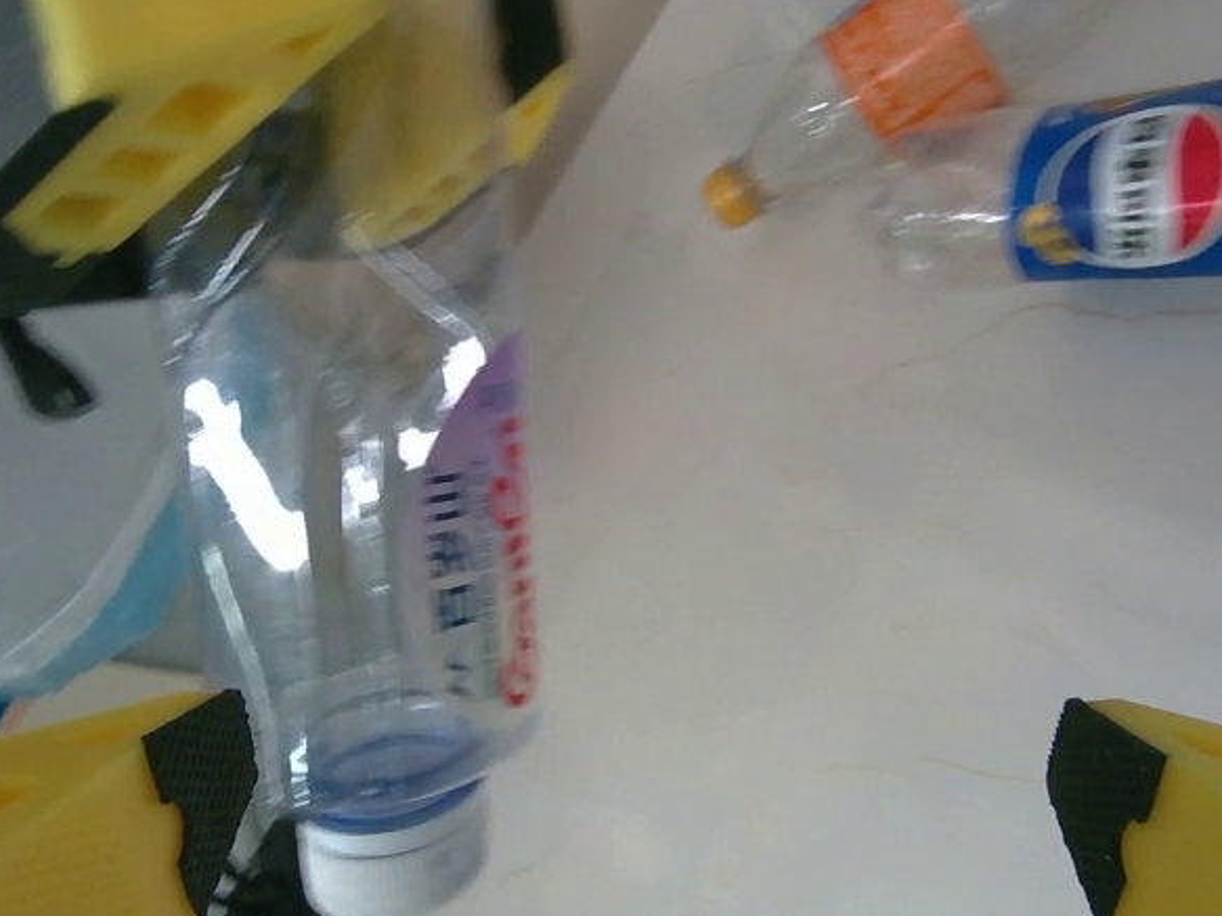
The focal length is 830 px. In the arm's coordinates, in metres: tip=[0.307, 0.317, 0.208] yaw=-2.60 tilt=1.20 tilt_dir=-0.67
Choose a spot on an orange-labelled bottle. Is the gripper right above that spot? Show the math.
Orange-labelled bottle: pixel (917, 70)
Spot straight below the gripper: (1137, 884)
Gap right in the image ~ 0.019 m, after correcting for the viewing angle (in raw pixels, the point is left of the landing spot)
Gap up in the image ~ 0.278 m
Image right, in the arm's axes = (cos(yaw), sin(yaw)) = (cos(-2.60), sin(-2.60)) = (-0.857, -0.516)
Image up, in the arm's axes = (-sin(yaw), cos(yaw)) = (0.516, -0.857)
Move = gap right * image right + gap up * image up = 0.019 * (-0.857, -0.516) + 0.278 * (0.516, -0.857) = (0.127, -0.248) m
Target = tip + move = (0.307, 0.317) + (0.127, -0.248) = (0.434, 0.069) m
Length of the move = sqrt(0.127**2 + (-0.248)**2) = 0.279 m
Lined up (within 0.02 m)? 0.279 >= 0.02, so no
